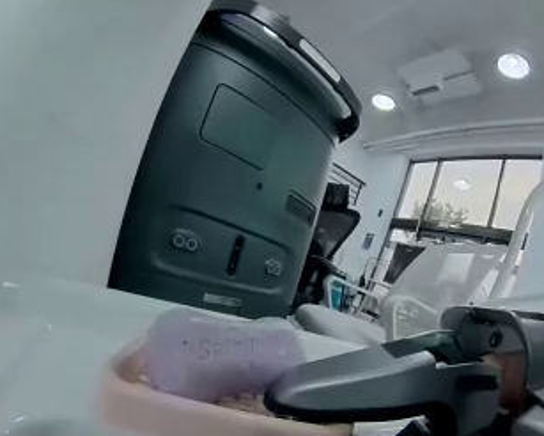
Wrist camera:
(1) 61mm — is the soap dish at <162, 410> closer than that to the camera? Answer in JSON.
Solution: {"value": false}
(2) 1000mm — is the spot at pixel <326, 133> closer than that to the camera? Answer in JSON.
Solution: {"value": true}
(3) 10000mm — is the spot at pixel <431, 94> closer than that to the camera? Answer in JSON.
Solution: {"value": true}
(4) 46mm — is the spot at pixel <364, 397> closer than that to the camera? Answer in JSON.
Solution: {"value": false}
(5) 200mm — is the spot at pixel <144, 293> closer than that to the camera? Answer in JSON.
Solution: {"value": false}
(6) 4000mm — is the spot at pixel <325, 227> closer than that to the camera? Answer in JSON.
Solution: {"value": true}
